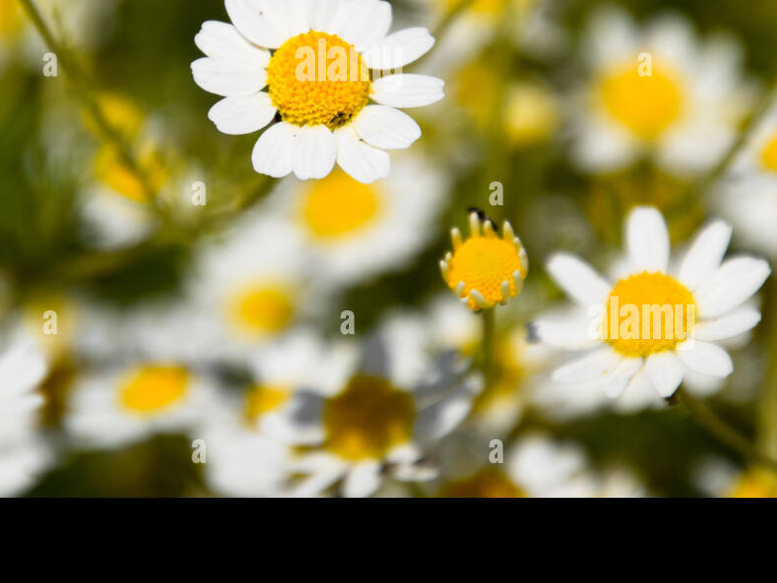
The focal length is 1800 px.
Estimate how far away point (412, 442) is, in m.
0.168
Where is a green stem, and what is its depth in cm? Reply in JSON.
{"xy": [51, 36], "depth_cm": 16.5}
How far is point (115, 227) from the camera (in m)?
0.221
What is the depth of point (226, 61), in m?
0.154
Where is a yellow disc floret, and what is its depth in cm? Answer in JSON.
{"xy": [318, 80], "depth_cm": 15.3}
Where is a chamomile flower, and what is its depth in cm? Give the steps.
Pixel: (313, 75)
Opposite edges: (202, 24), (418, 127)
Span in the image = √((418 - 202)² + (127 - 24)²) = 239 px
True span ≈ 2.1 cm
Depth = focal length · true span / span in the image = 1800 · 2.1 / 239 = 15.8 cm
